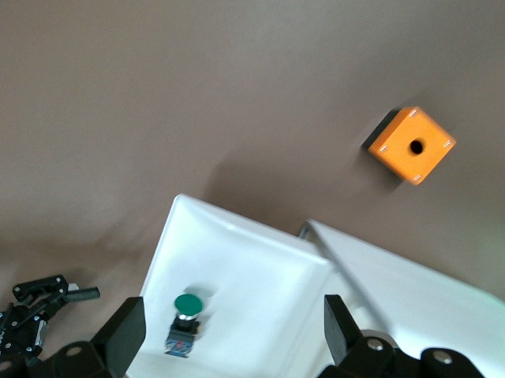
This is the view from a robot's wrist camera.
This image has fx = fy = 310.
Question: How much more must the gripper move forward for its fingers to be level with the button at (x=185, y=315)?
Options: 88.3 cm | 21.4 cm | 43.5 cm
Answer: 21.4 cm

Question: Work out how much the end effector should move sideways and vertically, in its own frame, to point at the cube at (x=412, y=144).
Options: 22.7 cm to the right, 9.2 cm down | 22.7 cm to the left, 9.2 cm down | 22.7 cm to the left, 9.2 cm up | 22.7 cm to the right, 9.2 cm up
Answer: 22.7 cm to the right, 9.2 cm up

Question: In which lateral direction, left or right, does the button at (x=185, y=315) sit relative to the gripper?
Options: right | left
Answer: left

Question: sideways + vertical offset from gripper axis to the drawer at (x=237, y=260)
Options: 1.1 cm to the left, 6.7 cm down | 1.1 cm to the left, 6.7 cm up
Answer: 1.1 cm to the left, 6.7 cm down

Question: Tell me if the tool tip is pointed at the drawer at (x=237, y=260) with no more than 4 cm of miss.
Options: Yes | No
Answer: No

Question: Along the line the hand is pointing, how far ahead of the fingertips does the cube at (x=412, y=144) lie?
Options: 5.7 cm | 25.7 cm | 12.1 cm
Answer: 25.7 cm

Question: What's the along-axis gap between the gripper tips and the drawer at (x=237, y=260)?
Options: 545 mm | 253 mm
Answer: 253 mm

